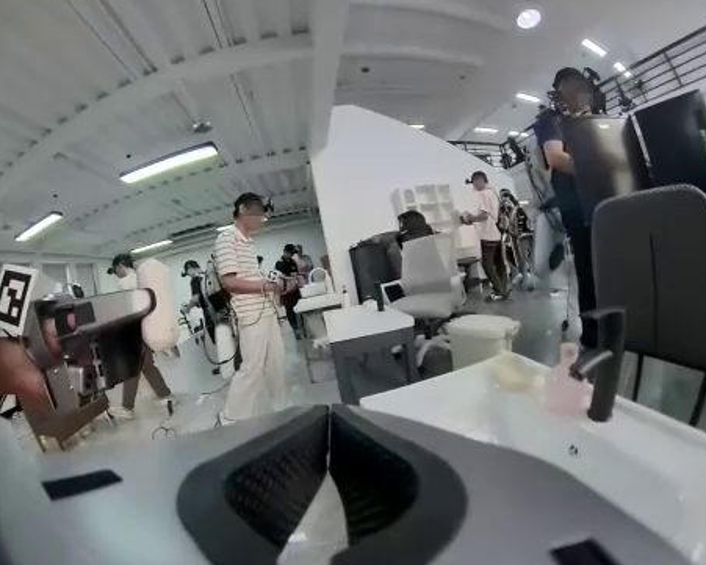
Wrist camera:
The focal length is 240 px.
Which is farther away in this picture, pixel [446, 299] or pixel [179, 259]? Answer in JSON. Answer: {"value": "pixel [179, 259]"}
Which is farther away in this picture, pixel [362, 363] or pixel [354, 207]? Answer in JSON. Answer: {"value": "pixel [354, 207]"}
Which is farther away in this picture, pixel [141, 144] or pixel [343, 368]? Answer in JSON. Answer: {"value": "pixel [141, 144]"}
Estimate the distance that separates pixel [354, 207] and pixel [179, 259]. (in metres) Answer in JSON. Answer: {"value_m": 3.78}
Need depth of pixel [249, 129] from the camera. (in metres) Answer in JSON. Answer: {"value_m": 2.33}
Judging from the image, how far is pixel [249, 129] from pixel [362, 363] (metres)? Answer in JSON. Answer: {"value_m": 2.80}
